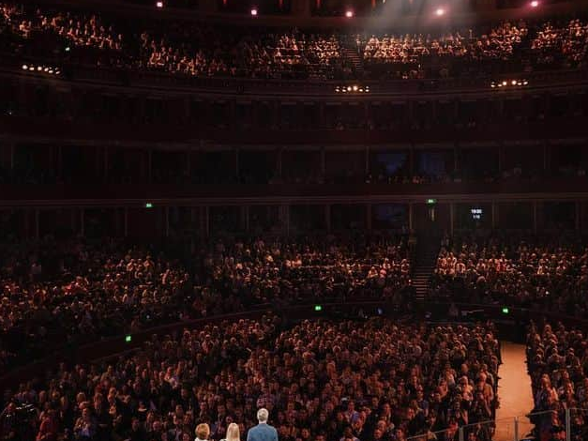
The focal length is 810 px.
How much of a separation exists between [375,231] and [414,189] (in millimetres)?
2616

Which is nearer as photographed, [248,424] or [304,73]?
[248,424]

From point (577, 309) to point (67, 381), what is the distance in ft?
51.3

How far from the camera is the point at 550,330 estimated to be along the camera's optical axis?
20661 mm

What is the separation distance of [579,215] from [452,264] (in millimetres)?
7725

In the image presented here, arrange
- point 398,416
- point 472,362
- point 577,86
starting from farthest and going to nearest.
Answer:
point 577,86
point 472,362
point 398,416

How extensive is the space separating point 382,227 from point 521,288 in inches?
471

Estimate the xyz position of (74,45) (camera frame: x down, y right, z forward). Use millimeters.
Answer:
(-6983, -8732, 32668)

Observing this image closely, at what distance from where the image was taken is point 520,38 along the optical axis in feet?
118

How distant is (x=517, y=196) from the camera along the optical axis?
34.5 m

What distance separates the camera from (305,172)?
3969 centimetres

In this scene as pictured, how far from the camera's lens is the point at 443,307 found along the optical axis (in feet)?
92.5

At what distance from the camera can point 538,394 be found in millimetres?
16297

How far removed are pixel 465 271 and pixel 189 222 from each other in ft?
42.2

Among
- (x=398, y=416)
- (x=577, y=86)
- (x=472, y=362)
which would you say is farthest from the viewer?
(x=577, y=86)

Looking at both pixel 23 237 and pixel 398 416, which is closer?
pixel 398 416

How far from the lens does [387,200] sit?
1431 inches

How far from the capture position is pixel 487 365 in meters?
18.4

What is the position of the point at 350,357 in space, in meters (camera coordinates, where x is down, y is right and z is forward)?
(3.14, 1.30, 18.66)

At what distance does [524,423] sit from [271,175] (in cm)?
2720

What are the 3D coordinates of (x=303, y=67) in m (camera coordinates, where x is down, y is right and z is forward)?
(-7.01, 0.44, 36.93)

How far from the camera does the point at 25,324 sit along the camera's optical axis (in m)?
21.8

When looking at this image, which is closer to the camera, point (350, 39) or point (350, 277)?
point (350, 277)
